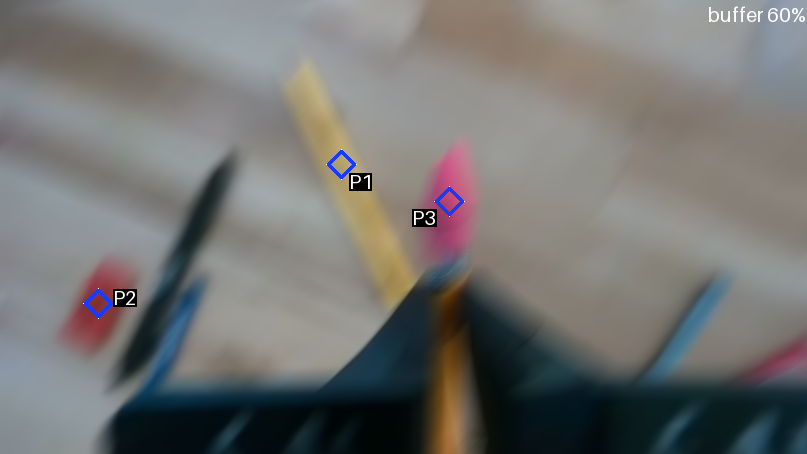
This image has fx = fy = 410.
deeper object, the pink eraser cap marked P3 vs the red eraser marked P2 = red eraser
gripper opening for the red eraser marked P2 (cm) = 2.5
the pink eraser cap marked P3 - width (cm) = 1.2
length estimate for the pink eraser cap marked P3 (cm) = 2.6
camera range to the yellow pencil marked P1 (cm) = 20.9
